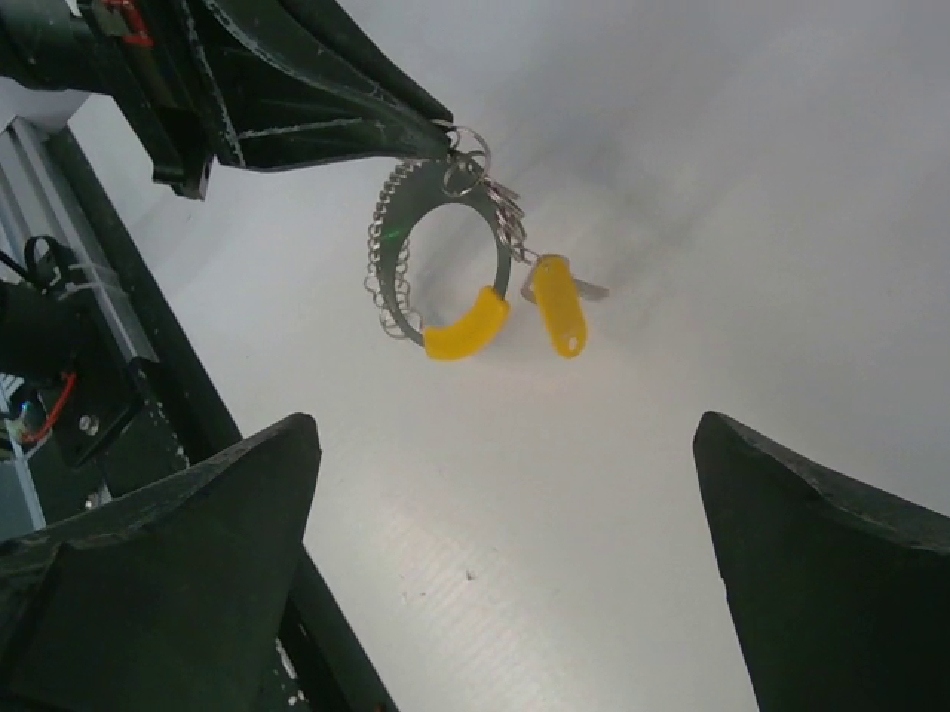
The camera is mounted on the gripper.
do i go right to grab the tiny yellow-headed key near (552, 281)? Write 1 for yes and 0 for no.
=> 1
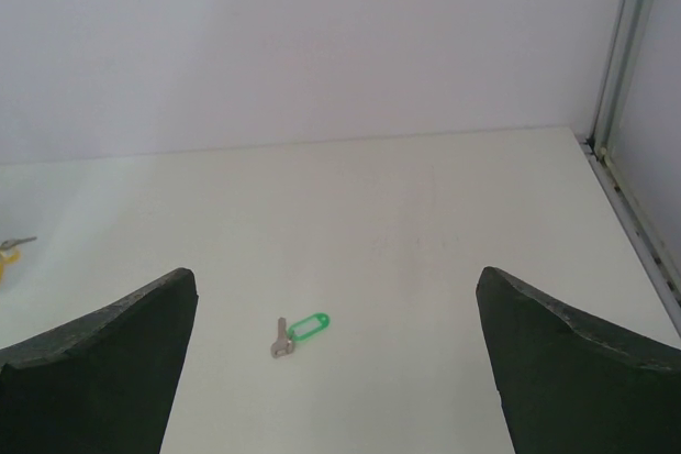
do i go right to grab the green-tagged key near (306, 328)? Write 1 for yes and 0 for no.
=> 0
